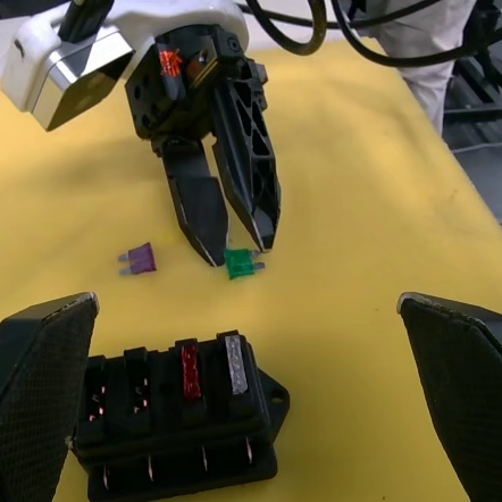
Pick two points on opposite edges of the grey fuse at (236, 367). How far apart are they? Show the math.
Physical span ≈ 2.0 cm
Edge pixels: (232, 336), (240, 393)
Span in the image = √((240 - 232)² + (393 - 336)²) = 58 px
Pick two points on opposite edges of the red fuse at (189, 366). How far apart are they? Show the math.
Physical span ≈ 1.9 cm
Edge pixels: (188, 345), (192, 400)
Span in the image = √((192 - 188)² + (400 - 345)²) = 55 px
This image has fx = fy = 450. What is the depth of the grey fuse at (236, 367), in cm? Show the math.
Depth = focal length · physical span / span in the image = 450 · 2.0 / 58 = 15.5 cm
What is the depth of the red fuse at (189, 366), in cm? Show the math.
Depth = focal length · physical span / span in the image = 450 · 1.9 / 55 = 15.5 cm
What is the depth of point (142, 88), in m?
0.224
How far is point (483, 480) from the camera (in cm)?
7.2
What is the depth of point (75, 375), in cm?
8.9
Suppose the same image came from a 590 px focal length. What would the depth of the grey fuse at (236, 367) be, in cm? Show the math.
Depth = focal length · physical span / span in the image = 590 · 2.0 / 58 = 20.3 cm
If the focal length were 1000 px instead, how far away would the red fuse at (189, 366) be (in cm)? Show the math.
Depth = focal length · physical span / span in the image = 1000 · 1.9 / 55 = 34.5 cm
